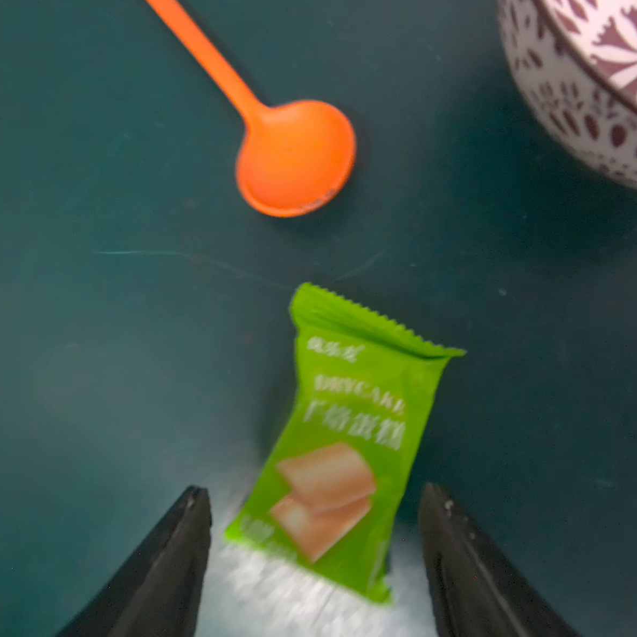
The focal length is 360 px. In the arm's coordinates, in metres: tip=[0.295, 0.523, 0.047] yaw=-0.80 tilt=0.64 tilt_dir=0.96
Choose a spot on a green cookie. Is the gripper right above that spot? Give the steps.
Green cookie: pixel (344, 437)
Going straight down, the gripper lands at: (306, 507)
Gap right in the picture ≈ 0.010 m
Gap up in the picture ≈ 0.018 m
Picture right, in the arm's axes = (cos(yaw), sin(yaw)) = (cos(-0.80), sin(-0.80)) = (0.697, -0.717)
Picture up, in the arm's axes = (-sin(yaw), cos(yaw)) = (0.717, 0.697)
Move = gap right × picture right + gap up × picture up = 0.010 × (0.697, -0.717) + 0.018 × (0.717, 0.697) = (0.020, 0.005) m
Goal = tip + move = (0.295, 0.523) + (0.020, 0.005) = (0.315, 0.528) m
Distance to move = √(0.020² + 0.005²) = 0.021 m
Lined up (within 0.02 m)? 0.021 ≥ 0.02, so no
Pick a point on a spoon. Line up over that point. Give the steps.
Spoon: pixel (293, 158)
Going straight down, the gripper lands at: (306, 507)
Gap right in the picture ≈ -0.007 m
Gap up in the picture ≈ 0.105 m
Picture right, in the arm's axes = (cos(yaw), sin(yaw)) = (cos(-0.80), sin(-0.80)) = (0.697, -0.717)
Picture up, in the arm's axes = (-sin(yaw), cos(yaw)) = (0.717, 0.697)
Move = gap right × picture right + gap up × picture up = -0.007 × (0.697, -0.717) + 0.105 × (0.717, 0.697) = (0.070, 0.078) m
Goal = tip + move = (0.295, 0.523) + (0.070, 0.078) = (0.365, 0.601) m
Distance to move = √(0.070² + 0.078²) = 0.105 m
Already lined up (within 0.02 m)? 0.105 ≥ 0.02, so no
